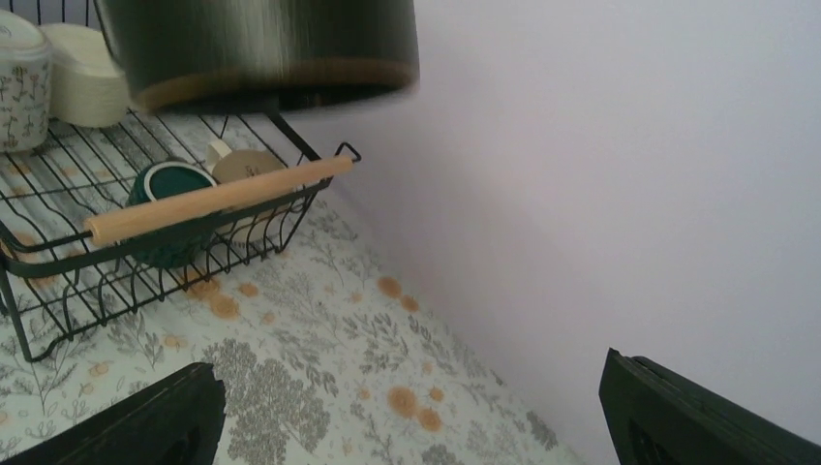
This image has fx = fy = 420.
Question: If the cream handle near (118, 225) and the dark green mug near (169, 178) swapped places, would the cream handle near (118, 225) end up closer to the camera than it is now?
Answer: No.

Question: Which wording, farther from or closer to, turns 'the dark green mug near (169, 178) is ___ the lens than the cream handle near (118, 225)' into an incorrect statement?
Answer: Closer to.

